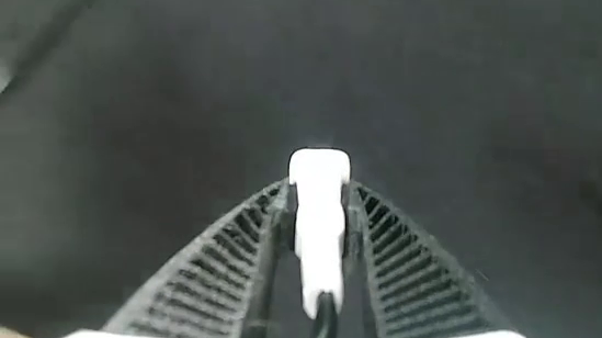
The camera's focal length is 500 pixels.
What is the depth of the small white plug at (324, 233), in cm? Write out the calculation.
True size ≈ 1.2 cm
Edge pixels: (295, 233), (344, 233)
Size in the image = 344 - 295 = 49 px
Depth = focal length × true size / size in the image = 500 × 1.2 / 49 = 12.2 cm
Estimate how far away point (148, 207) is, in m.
0.244
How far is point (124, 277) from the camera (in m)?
0.244
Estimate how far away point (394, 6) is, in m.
0.235
